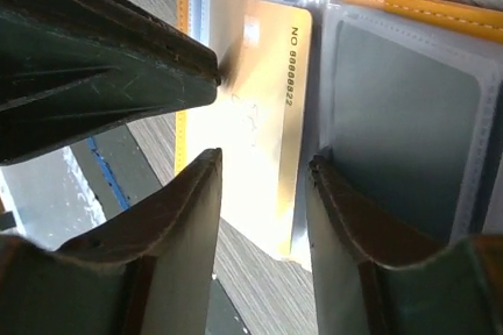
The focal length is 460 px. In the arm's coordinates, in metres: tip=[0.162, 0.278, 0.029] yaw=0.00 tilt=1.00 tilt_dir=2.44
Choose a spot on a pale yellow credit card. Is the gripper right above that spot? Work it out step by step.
Pale yellow credit card: pixel (260, 37)
Spot straight below the gripper: (276, 156)
Error right in the picture: about -0.009 m
Error up in the picture: about 0.039 m
Picture right, in the arm's axes = (cos(yaw), sin(yaw)) = (cos(0.00), sin(0.00)) = (1.000, 0.000)
Picture up, in the arm's axes = (-sin(yaw), cos(yaw)) = (0.000, 1.000)
Move = error right * picture right + error up * picture up = -0.009 * (1.000, 0.000) + 0.039 * (0.000, 1.000) = (-0.009, 0.039) m
Target = tip + move = (0.162, 0.278) + (-0.009, 0.039) = (0.153, 0.317) m
Length of the move = sqrt((-0.009)^2 + 0.039^2) = 0.040 m
Lined up (within 0.02 m)? 0.040 >= 0.02, so no
